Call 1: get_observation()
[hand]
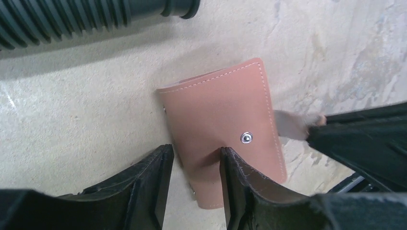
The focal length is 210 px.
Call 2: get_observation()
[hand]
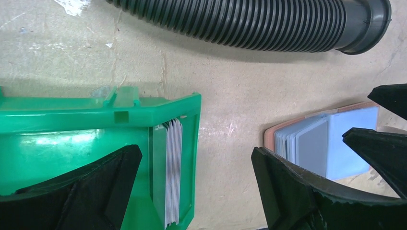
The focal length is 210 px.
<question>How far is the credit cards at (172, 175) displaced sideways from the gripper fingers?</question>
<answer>Left by 18 mm.</answer>
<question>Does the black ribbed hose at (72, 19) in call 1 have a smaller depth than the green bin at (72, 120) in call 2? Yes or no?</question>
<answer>Yes.</answer>
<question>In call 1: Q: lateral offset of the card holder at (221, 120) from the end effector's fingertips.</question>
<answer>Right by 18 mm.</answer>
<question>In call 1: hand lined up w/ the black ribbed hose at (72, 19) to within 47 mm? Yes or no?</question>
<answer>No.</answer>
